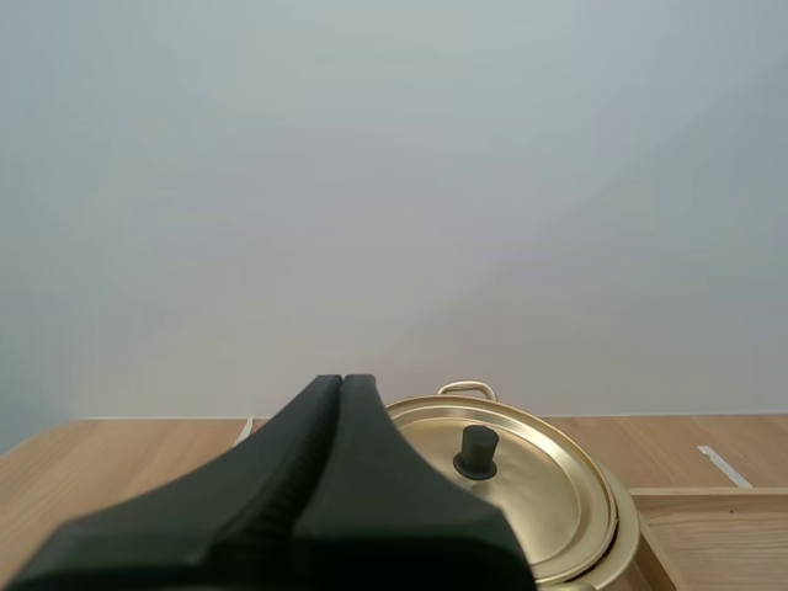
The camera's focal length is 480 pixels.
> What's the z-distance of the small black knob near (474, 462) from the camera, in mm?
292 millimeters
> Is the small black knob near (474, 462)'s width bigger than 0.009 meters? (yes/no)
yes
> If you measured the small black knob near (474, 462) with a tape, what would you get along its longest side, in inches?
1.3 inches
